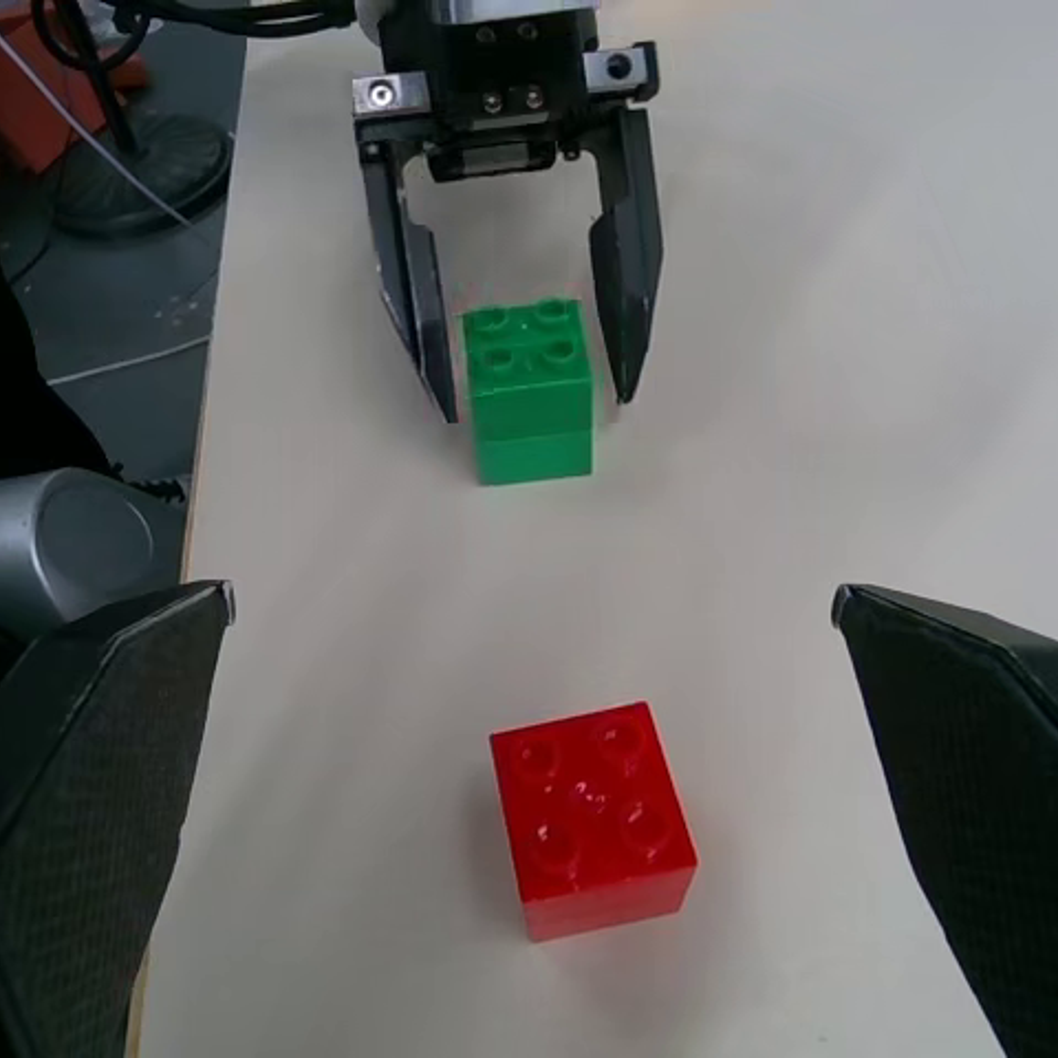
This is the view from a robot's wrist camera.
Determine the physical width of the red cube at pixel x=598, y=836. Report lengths in m.
Answer: 0.030 m
Estimate the distance from the camera to the red cube at pixel x=598, y=836. Report lengths in m.
Answer: 0.151 m
